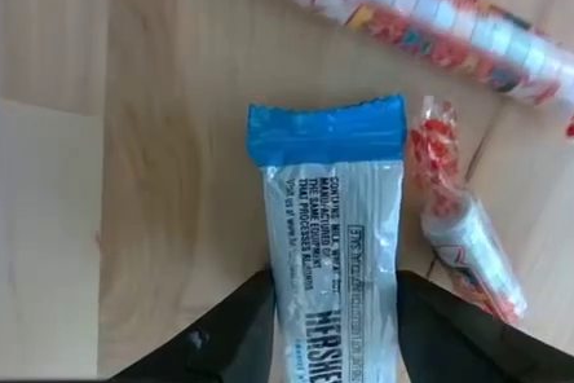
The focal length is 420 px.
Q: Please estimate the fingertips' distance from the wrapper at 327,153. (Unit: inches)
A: 1.7 in.
